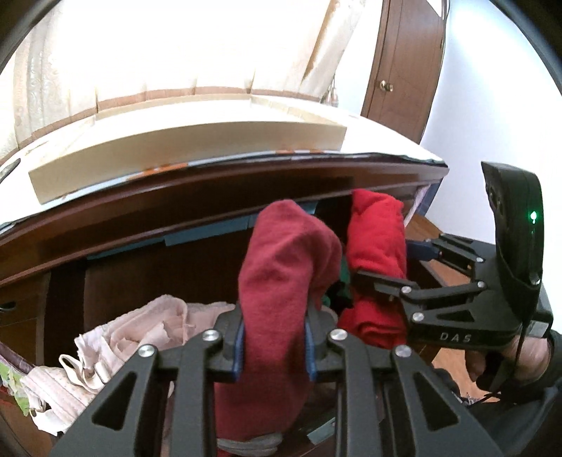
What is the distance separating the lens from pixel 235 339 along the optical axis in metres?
0.071

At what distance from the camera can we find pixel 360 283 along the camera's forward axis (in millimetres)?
141

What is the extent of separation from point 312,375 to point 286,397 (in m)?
0.026

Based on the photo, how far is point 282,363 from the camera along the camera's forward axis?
0.075m

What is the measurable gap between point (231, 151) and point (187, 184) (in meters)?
0.042

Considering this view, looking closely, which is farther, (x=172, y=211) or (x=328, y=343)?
(x=172, y=211)

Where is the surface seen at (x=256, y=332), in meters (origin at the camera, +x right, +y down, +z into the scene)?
(-0.007, 0.036, 0.078)

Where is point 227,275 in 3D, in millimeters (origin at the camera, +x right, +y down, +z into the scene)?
(-57, 41, 250)

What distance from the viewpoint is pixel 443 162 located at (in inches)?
14.50

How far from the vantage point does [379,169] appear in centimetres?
22.6

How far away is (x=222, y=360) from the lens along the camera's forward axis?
0.066 metres

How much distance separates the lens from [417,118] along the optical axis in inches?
41.31

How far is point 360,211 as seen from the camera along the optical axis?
17.5 cm

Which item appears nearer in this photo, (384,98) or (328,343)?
(328,343)

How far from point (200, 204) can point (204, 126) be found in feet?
0.182

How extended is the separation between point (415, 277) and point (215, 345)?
0.744 ft

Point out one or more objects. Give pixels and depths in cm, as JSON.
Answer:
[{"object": "drawer", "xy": [105, 291], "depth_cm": 19.5}]
